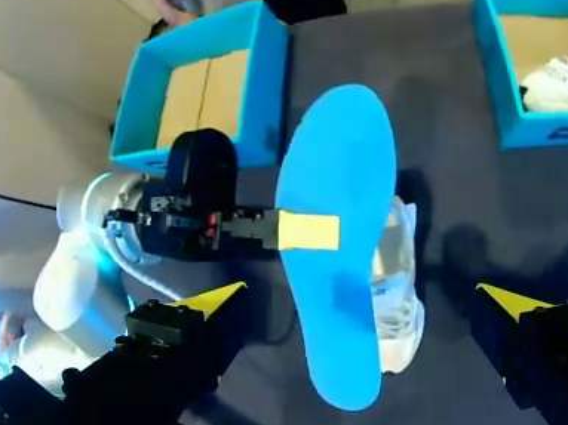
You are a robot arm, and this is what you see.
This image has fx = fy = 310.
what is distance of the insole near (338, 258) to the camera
Around 210 mm
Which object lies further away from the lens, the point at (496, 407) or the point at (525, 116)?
The point at (496, 407)
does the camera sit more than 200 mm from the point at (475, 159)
Yes
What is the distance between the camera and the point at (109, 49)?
Around 1681 mm
